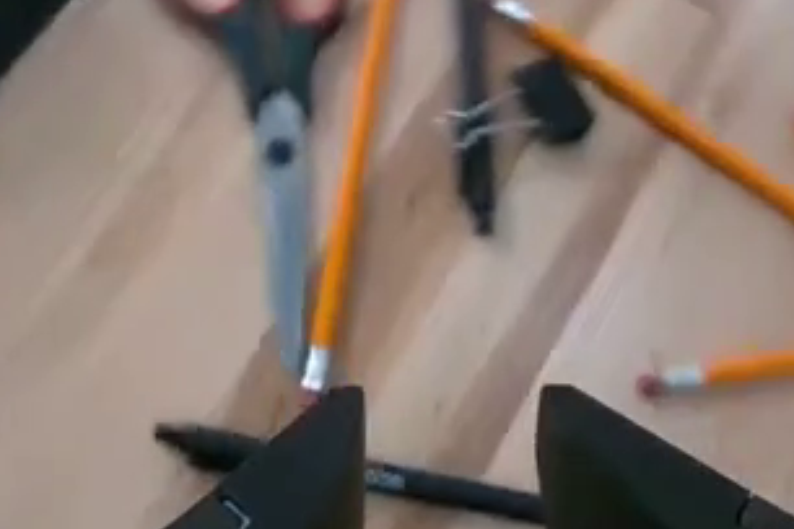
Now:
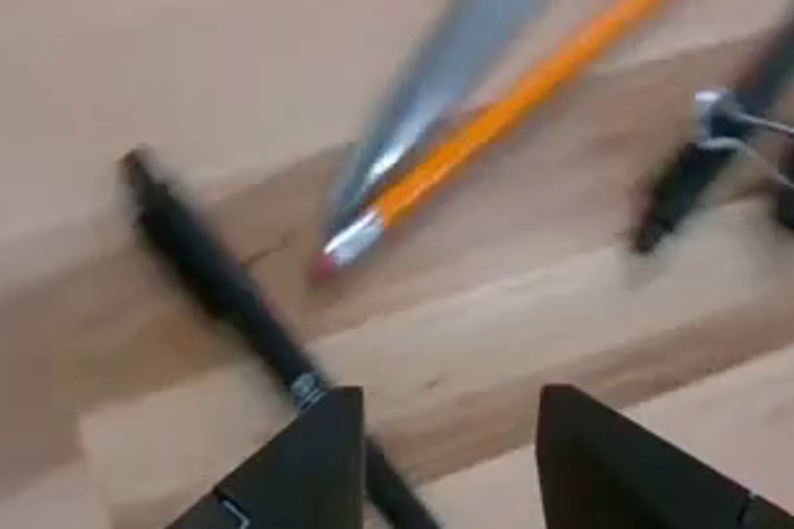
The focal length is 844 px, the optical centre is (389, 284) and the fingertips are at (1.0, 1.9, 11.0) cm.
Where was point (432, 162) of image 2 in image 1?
[323, 293]
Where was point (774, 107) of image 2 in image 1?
[490, 89]
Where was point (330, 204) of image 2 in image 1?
[287, 363]
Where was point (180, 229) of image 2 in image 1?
[214, 447]
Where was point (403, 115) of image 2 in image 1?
[289, 282]
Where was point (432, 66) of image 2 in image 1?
[279, 244]
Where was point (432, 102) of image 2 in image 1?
[297, 262]
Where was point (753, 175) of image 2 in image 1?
[514, 134]
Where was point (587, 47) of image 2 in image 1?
[357, 157]
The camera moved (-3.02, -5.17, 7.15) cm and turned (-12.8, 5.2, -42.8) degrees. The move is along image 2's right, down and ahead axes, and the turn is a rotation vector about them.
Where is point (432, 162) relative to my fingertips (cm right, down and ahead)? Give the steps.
In image 1: (323, 293)
Lens distortion: small
Corrected for the turn = (323, 293) rotated by (12.8, -5.2, 42.8) degrees = (330, 40)
Shift in y = 40 - 162 = -122 px
Pixels from centre = 40 - 284 = -244 px
Depth = (focal length * move down - pixels from centre * move ahead) / shift = (844 * (-5.17) - (-244) * 7.15) / (-122) = (-4363.48 - (-1744.6)) / (-122) = -2618.88 / (-122) = 21.5 cm
Right of the camera = (x - centre x) * depth / focal length = (432 - 389) * 21.5 / 844 = 1.1 cm
Down from the camera = (y - centre y) * depth / focal length = (162 - 284) * 21.5 / 844 = -3.1 cm
Offset = (right, down, depth) - fingertips = (1.1, -3.1, 21.5) - (1.0, 1.9, 11.0) = (0.1, -5.0, 10.5) cm
Between the fingers? no
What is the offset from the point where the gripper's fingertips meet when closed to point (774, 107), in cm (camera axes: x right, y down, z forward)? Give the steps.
In image 1: (490, 89)
Lens distortion: small
Corrected for the turn = (490, 89) rotated by (12.8, -5.2, 42.8) degrees = (604, 2)
Shift in x = 604 - 774 = -170 px
Pixels from centre = 604 - 389 = 215 px
Depth = (focal length * move right - pixels from centre * move ahead) / shift = (844 * (-3.02) - 215 * 7.15) / (-170) = (-2548.88 - 1537.25) / (-170) = -4086.13 / (-170) = 24.0 cm
Right of the camera = (x - centre x) * depth / focal length = (774 - 389) * 24.0 / 844 = 10.9 cm
Down from the camera = (y - centre y) * depth / focal length = (107 - 284) * 24.0 / 844 = -5.0 cm
Offset = (right, down, depth) - fingertips = (10.9, -5.0, 24.0) - (1.0, 1.9, 11.0) = (9.9, -6.9, 13.0) cm
Between the fingers? no
